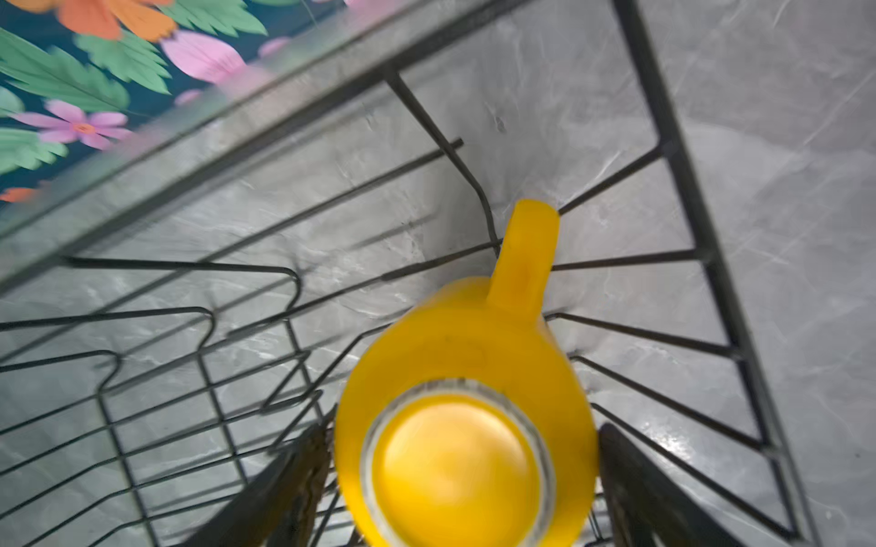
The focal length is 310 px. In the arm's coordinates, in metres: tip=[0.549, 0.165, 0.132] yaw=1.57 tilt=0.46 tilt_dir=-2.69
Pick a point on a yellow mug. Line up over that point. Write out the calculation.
Yellow mug: pixel (466, 431)
Where the gripper would land: (454, 439)
Gap right in the image ≈ 0.007 m
Gap up in the image ≈ 0.014 m
Image right, in the arm's axes = (cos(yaw), sin(yaw)) = (cos(1.57), sin(1.57)) = (0.001, 1.000)
Image up, in the arm's axes = (-sin(yaw), cos(yaw)) = (-1.000, 0.001)
Move = gap right × image right + gap up × image up = 0.007 × (0.001, 1.000) + 0.014 × (-1.000, 0.001) = (-0.014, 0.007) m
Target = tip + move = (0.549, 0.165) + (-0.014, 0.007) = (0.535, 0.172) m
Length of the move = √((-0.014)² + 0.007²) = 0.016 m
Lined up to begin with (within 0.02 m)? 0.016 < 0.02, so yes
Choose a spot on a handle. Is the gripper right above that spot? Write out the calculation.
Handle: pixel (530, 257)
Where the gripper would land: (454, 439)
Gap right in the image ≈ 0.023 m
Gap up in the image ≈ 0.053 m
Image right, in the arm's axes = (cos(yaw), sin(yaw)) = (cos(1.57), sin(1.57)) = (0.001, 1.000)
Image up, in the arm's axes = (-sin(yaw), cos(yaw)) = (-1.000, 0.001)
Move = gap right × image right + gap up × image up = 0.023 × (0.001, 1.000) + 0.053 × (-1.000, 0.001) = (-0.053, 0.023) m
Target = tip + move = (0.549, 0.165) + (-0.053, 0.023) = (0.496, 0.188) m
Length of the move = √((-0.053)² + 0.023²) = 0.058 m
Lined up (within 0.02 m)? 0.058 ≥ 0.02, so no
